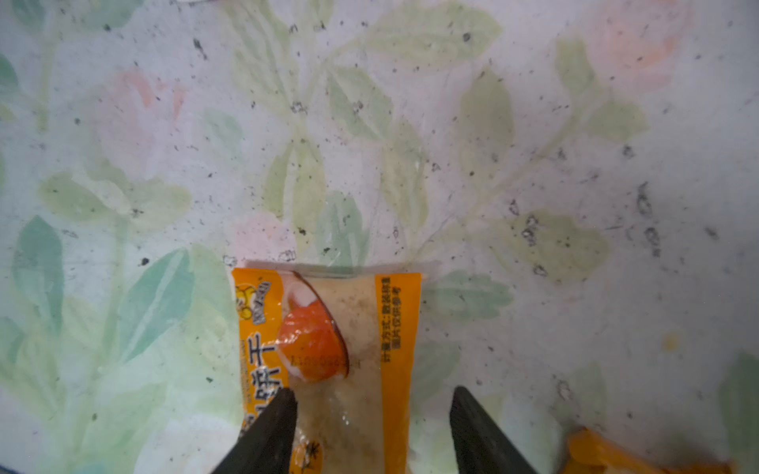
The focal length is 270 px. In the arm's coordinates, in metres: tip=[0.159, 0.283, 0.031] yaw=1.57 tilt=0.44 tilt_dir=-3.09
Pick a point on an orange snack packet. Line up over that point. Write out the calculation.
Orange snack packet: at (329, 328)
Where the gripper would land: (369, 397)
Offset right in the picture ≈ -0.014 m
Offset up in the picture ≈ 0.024 m
Picture right, in the arm's axes = (cos(yaw), sin(yaw)) = (cos(1.57), sin(1.57)) = (0.001, 1.000)
Picture up, in the arm's axes = (-sin(yaw), cos(yaw)) = (-1.000, 0.001)
Move = offset right * picture right + offset up * picture up = -0.014 * (0.001, 1.000) + 0.024 * (-1.000, 0.001) = (-0.024, -0.014) m
Goal = tip + move = (0.159, 0.283) + (-0.024, -0.014) = (0.135, 0.269) m
Length of the move = sqrt((-0.024)^2 + (-0.014)^2) = 0.028 m
Lined up before the move (within 0.02 m)? 0.028 >= 0.02, so no
